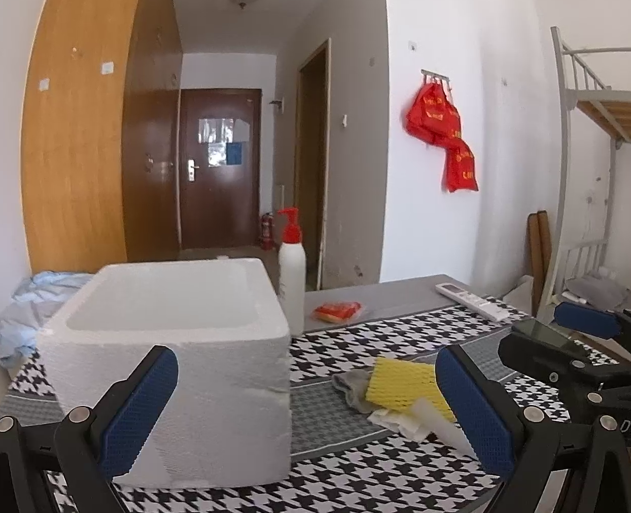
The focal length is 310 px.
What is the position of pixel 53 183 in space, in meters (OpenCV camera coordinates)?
(-1.226, -0.343, 1.053)

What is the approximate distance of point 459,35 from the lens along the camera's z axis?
4.614ft

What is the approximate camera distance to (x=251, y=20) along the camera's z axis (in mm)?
2412

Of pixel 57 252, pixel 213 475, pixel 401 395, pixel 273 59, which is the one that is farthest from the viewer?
pixel 273 59

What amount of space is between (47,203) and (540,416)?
169.7 centimetres

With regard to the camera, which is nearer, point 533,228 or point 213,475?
point 213,475

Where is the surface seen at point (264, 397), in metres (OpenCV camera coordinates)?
(-0.034, 0.095, 0.193)

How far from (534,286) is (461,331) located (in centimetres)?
209.9

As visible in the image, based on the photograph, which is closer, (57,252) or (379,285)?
(379,285)

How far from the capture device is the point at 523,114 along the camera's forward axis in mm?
1729

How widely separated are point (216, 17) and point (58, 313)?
3.249 metres

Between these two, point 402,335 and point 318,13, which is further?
point 318,13

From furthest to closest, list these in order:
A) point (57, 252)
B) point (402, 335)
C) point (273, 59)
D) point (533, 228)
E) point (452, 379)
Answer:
point (273, 59), point (533, 228), point (57, 252), point (402, 335), point (452, 379)

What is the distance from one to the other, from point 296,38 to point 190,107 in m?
1.546

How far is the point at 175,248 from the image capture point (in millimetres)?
3153

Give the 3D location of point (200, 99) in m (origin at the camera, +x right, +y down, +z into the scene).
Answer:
(-1.406, -1.947, 3.323)

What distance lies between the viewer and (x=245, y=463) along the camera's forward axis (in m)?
0.206

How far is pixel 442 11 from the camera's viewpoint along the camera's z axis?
1.329 meters

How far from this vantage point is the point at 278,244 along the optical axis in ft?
12.401

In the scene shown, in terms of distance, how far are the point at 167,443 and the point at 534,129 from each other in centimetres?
264.7

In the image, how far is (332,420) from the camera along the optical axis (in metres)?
0.311

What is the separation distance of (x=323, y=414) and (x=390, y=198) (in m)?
1.354

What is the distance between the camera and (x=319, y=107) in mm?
2699
